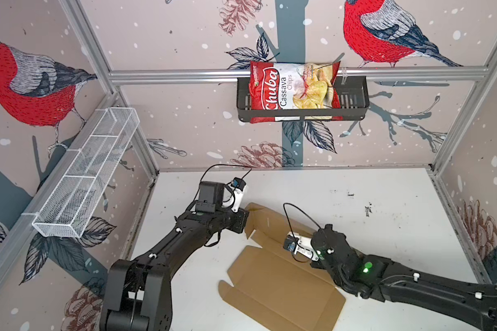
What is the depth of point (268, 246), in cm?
100.1
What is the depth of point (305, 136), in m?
1.176
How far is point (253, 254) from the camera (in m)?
0.975
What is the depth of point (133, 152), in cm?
114.2
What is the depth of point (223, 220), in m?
0.777
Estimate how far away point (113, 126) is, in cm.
93.3
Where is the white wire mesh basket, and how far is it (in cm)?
(69, 211), 71.0 cm
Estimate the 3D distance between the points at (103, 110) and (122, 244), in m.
0.467
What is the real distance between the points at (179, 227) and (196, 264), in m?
0.388
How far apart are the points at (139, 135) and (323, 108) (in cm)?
70.3
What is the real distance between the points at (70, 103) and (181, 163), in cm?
47.9
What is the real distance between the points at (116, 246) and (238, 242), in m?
0.425
